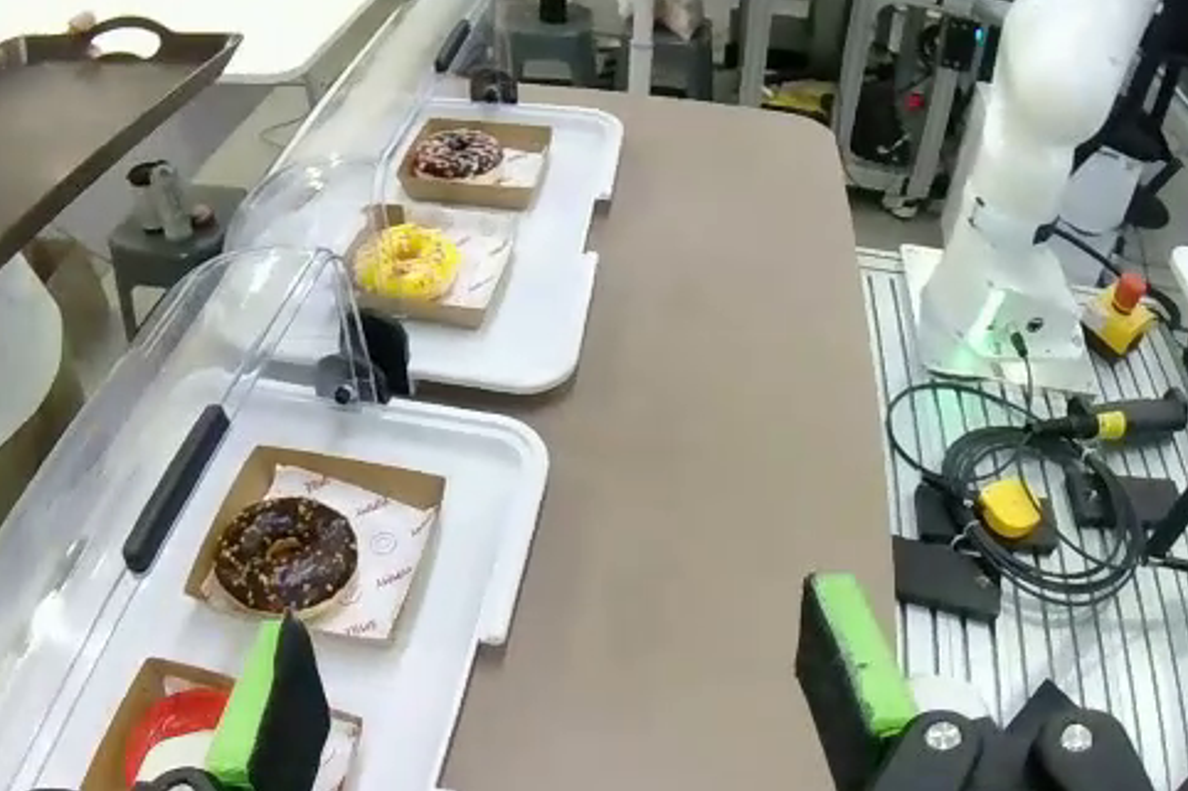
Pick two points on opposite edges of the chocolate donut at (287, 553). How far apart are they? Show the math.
True span: about 9.1 cm
Opposite edges: (215, 555), (356, 555)
Span in pixels = 356 - 215 = 141 px
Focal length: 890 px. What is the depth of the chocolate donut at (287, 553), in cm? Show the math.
Distance = focal length * true span / span in pixels = 890 * 9.1 / 141 = 57.4 cm
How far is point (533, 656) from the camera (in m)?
0.531
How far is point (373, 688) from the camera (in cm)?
51.0
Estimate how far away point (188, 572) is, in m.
0.570
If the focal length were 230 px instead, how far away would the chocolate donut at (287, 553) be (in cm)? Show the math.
Distance = focal length * true span / span in pixels = 230 * 9.1 / 141 = 14.8 cm
